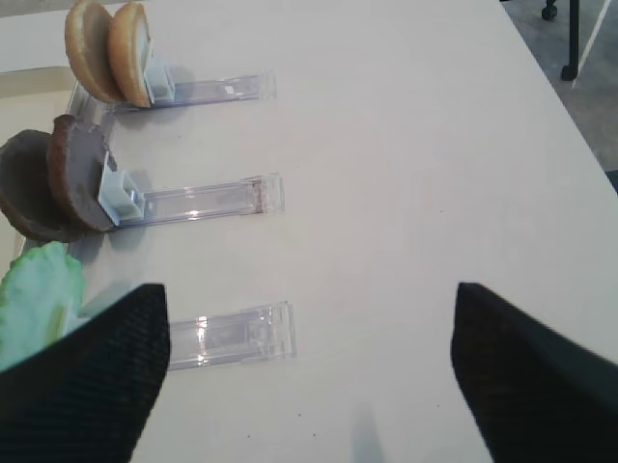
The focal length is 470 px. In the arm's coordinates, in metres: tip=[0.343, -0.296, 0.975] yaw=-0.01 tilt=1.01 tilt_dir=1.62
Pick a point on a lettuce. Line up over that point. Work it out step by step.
Lettuce: at (39, 300)
Spot straight below the gripper: (337, 454)
Offset right in the image: about -0.168 m
Offset up in the image: about 0.070 m
Image right, in the arm's axes = (cos(yaw), sin(yaw)) = (cos(-0.01), sin(-0.01)) = (1.000, -0.010)
Image up, in the arm's axes = (-sin(yaw), cos(yaw)) = (0.010, 1.000)
Move = offset right * image right + offset up * image up = -0.168 * (1.000, -0.010) + 0.070 * (0.010, 1.000) = (-0.167, 0.072) m
Goal = tip + move = (0.343, -0.296) + (-0.167, 0.072) = (0.176, -0.224) m
Distance to move = sqrt((-0.167)^2 + 0.072^2) = 0.182 m
Already lined up (within 0.02 m)? 0.182 >= 0.02, so no
